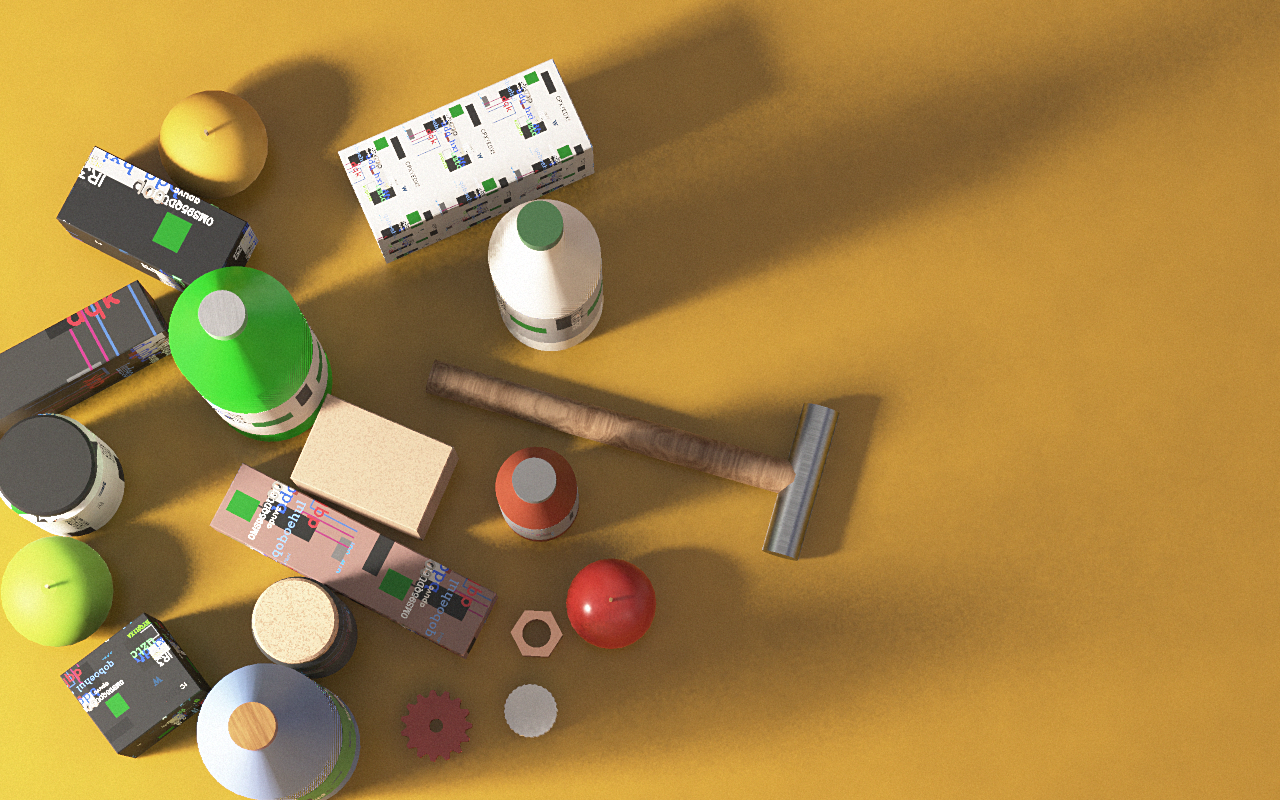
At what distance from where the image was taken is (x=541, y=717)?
2518 mm

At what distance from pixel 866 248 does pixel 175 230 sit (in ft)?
1.633

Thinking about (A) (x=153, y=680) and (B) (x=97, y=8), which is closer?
(A) (x=153, y=680)

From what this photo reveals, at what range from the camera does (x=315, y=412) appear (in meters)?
2.532

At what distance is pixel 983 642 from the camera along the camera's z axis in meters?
2.541

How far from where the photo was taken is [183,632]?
2.542 metres

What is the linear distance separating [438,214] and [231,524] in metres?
0.265

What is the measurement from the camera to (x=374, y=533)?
2513 mm

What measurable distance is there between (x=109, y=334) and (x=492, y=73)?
1.133 ft

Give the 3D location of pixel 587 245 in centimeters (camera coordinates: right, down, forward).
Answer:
(-3.5, -10.3, 237.1)

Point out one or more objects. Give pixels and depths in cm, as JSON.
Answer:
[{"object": "jar", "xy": [304, 627], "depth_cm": 239.2}]

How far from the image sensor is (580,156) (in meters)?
2.507

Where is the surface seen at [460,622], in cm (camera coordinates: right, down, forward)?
(-12.7, 15.7, 250.5)

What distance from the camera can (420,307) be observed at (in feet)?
8.443

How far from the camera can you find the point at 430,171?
98.03 inches

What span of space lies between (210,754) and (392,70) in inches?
22.48
